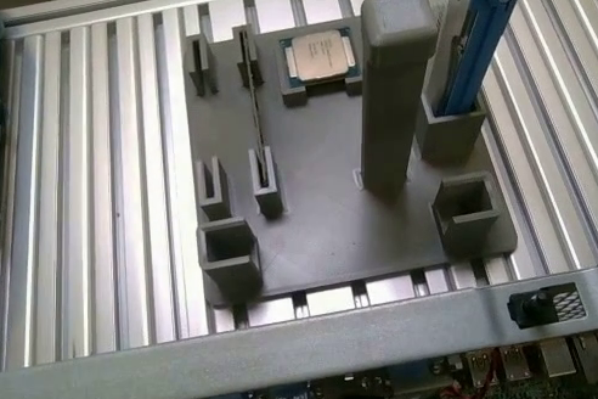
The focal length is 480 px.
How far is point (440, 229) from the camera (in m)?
0.31
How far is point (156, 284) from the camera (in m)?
0.32
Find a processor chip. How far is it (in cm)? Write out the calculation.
Position in the image: (316, 56)
Opposite edges: (288, 63), (351, 49)
Apparent size = √((351 - 288)² + (63 - 49)²) = 65 px
Physical size ≈ 4.8 cm
Distance = focal length · physical size / apparent size = 480 · 4.8 / 65 = 35.4 cm
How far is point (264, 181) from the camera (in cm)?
31.1
